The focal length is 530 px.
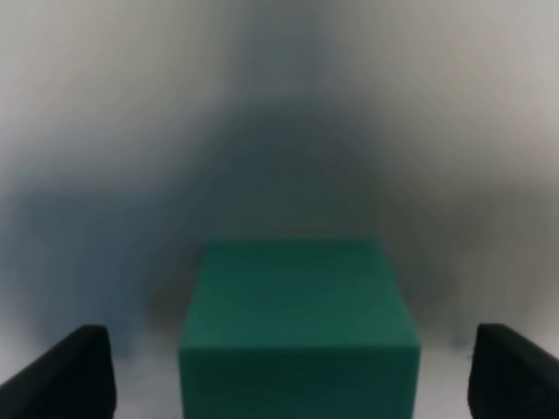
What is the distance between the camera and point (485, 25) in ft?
0.429

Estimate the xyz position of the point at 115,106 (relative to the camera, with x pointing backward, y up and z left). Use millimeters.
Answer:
(-135, 27, 43)

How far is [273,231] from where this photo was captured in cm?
14.9

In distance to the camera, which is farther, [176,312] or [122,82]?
[176,312]

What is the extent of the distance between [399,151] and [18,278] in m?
0.113

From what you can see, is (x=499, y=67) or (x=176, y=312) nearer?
(x=499, y=67)

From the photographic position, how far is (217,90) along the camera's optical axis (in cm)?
13.4

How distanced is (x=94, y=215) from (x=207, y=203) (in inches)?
1.21

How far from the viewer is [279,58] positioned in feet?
0.431

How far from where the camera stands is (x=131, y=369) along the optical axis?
164 mm

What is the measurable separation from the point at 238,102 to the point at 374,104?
35 millimetres

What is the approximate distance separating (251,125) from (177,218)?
0.033m

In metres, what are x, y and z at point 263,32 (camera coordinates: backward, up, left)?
(-0.129, 0.044, 0.005)

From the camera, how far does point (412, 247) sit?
153mm

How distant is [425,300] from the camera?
0.524 feet

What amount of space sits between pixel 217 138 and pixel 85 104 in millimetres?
34

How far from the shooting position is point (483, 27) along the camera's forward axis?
5.15 inches

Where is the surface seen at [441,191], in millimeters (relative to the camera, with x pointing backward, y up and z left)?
(-147, 6, -43)

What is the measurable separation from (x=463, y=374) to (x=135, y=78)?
133 mm

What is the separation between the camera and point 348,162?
14.2 cm
